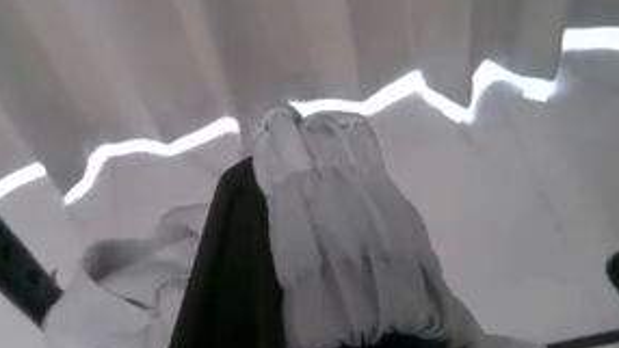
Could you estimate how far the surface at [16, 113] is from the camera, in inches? 49.7 inches.
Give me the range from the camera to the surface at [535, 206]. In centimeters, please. 131.5 centimeters.
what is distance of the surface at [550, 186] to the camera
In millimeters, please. 1334 millimeters.
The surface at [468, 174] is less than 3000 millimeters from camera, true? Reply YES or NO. YES.
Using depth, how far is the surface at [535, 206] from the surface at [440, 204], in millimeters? 163 millimeters.
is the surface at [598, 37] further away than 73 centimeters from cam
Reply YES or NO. YES.
